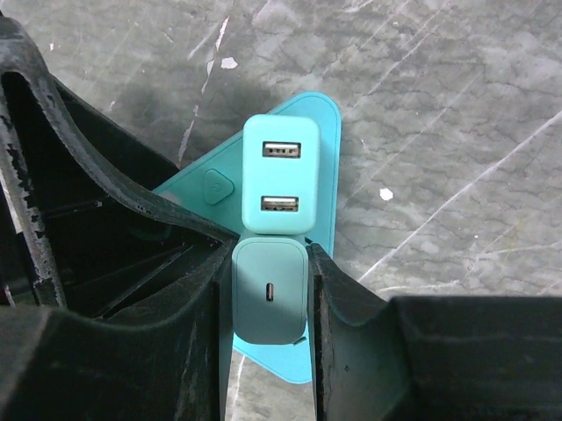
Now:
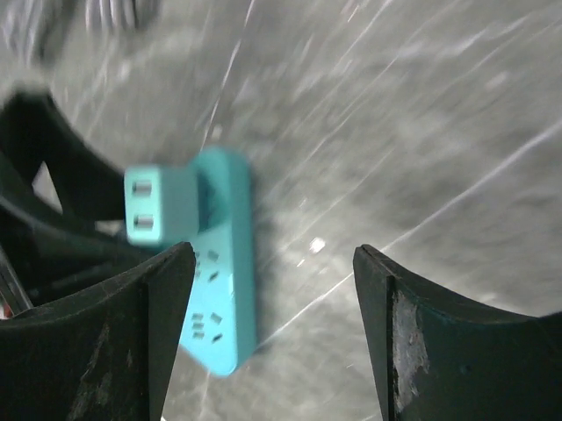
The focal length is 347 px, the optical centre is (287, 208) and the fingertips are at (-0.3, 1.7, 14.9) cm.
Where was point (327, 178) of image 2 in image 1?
[398, 113]
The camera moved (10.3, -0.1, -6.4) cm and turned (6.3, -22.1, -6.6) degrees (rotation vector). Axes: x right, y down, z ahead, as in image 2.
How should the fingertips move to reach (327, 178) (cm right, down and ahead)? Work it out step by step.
Same point in image 1: (398, 113)
Lens distortion: small
Corrected for the turn = (398, 113) rotated by (-6.3, 22.1, 6.6) degrees = (582, 160)
Shift in x = 582 − 327 = 255 px
Pixels from centre = 582 − 287 = 295 px
Depth = (focal length × move right − pixels from centre × move ahead) ÷ shift = (347 × 10.3 − 295 × (-6.4)) ÷ 255 = (3574.1 − (-1888)) ÷ 255 = 5462.1 ÷ 255 = 21.4 cm
Right of the camera = (x − centre x) × depth ÷ focal length = (327 − 287) × 21.4 ÷ 347 = 2.5 cm
Down from the camera = (y − centre y) × depth ÷ focal length = (178 − 208) × 21.4 ÷ 347 = -1.9 cm
From the fingertips = (right, down, depth) − fingertips = (2.5, -1.9, 21.4) − (-0.3, 1.7, 14.9) = (2.8, -3.6, 6.5) cm
Between the fingers? no
